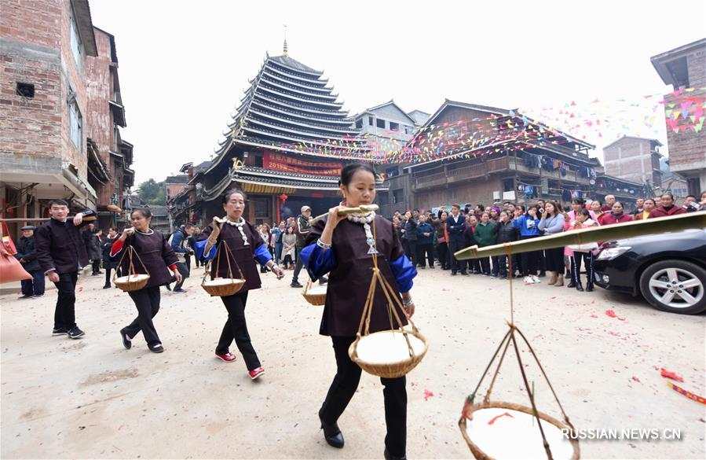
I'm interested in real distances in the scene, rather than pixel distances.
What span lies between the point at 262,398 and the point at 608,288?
205 inches

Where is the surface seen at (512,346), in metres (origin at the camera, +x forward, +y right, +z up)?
(3.43, 1.71, -1.24)

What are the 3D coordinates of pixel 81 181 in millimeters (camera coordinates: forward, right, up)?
(10492, -8899, 1595)

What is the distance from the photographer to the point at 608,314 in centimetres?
439

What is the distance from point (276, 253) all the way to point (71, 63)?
27.9ft

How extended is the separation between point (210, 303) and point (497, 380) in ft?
17.4

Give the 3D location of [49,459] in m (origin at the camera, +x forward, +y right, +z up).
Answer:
(2.03, -1.92, -1.45)

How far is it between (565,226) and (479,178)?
56.8 ft

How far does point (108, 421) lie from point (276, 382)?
1.25 metres

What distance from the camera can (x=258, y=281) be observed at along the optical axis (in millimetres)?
3412

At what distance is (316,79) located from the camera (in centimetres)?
2934

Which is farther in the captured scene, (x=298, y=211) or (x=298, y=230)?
(x=298, y=211)

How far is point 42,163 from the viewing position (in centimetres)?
777

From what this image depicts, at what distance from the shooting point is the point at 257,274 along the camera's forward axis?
11.0 ft

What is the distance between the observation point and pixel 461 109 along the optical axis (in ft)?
80.2

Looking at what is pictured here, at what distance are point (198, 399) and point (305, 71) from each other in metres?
30.3

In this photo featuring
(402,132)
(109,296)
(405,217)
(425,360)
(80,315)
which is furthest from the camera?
(402,132)

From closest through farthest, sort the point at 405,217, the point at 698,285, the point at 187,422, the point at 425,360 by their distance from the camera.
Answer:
the point at 187,422, the point at 425,360, the point at 698,285, the point at 405,217

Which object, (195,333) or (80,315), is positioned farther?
(80,315)

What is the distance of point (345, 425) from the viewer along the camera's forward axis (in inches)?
88.0

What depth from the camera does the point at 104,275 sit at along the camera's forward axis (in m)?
11.5

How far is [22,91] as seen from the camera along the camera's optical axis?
7719mm

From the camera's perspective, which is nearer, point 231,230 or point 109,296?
point 231,230
